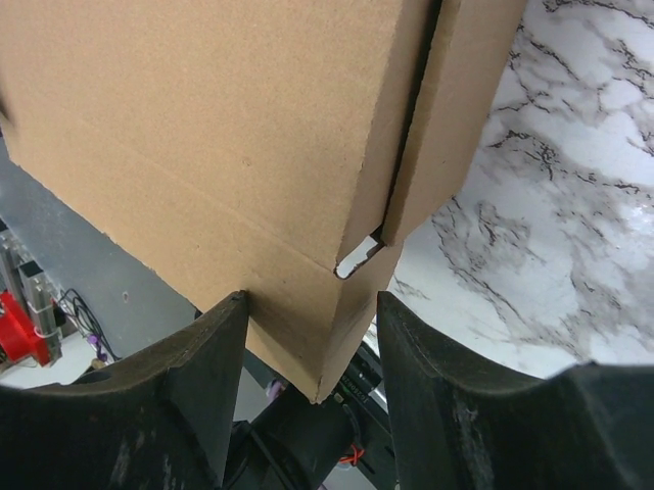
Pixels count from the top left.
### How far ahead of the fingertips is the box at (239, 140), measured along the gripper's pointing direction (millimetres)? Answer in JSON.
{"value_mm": 20}

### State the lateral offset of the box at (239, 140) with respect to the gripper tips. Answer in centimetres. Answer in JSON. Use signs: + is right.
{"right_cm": -2.1}

